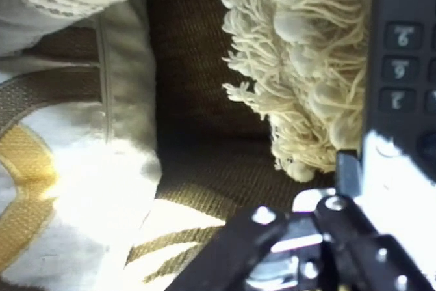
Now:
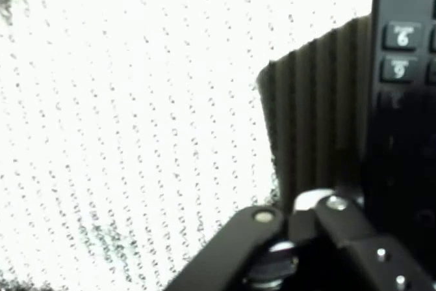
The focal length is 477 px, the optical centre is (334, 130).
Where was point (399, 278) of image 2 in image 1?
on the gripper
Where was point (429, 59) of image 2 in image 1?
moved
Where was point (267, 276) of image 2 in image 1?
on the gripper
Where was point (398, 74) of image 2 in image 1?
moved
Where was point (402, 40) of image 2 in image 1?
moved
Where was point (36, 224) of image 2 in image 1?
out of view
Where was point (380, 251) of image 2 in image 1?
on the gripper
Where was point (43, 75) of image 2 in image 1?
out of view
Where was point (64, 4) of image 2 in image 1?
out of view
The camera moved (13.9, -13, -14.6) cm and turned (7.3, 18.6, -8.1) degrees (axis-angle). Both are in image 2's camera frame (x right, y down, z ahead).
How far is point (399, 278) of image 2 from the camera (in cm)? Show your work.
Match in image 1: it moves with the camera, so can't triangulate
Depth by eye ≈ 9.0 cm
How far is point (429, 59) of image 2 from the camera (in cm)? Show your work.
Match in image 1: it moved, so can't triangulate
Depth by eye ≈ 13.5 cm
